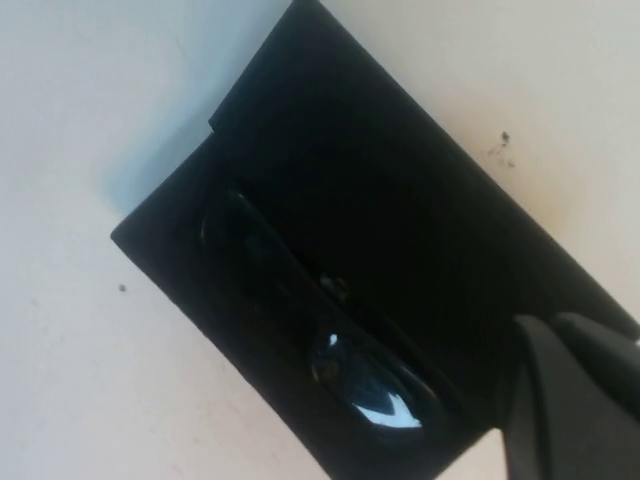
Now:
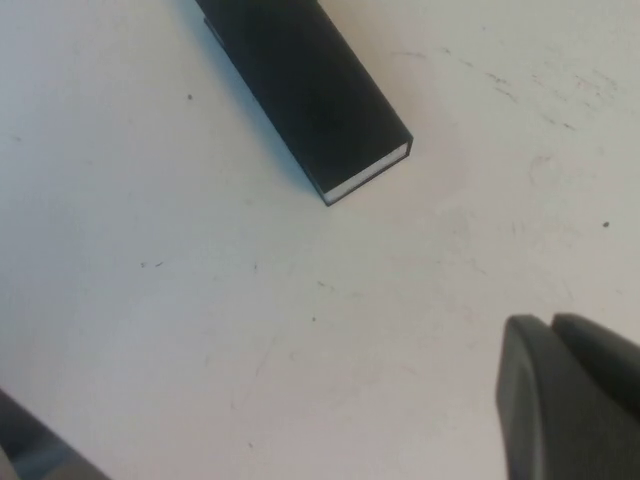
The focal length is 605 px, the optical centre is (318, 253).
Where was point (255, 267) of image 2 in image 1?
out of view
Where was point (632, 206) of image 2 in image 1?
out of view
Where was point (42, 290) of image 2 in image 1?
out of view
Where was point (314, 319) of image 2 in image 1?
out of view
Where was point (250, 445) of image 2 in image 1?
out of view
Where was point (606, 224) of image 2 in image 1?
out of view
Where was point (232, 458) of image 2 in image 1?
out of view
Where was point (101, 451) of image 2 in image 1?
out of view
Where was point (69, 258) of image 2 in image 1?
out of view
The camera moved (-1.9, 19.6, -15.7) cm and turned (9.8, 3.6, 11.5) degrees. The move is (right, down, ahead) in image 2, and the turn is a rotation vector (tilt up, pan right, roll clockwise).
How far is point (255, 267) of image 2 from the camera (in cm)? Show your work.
In image 1: out of view, so can't triangulate
Depth ≈ 43.0 cm
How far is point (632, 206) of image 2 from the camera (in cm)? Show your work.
In image 1: out of view, so can't triangulate
Depth ≈ 40.0 cm
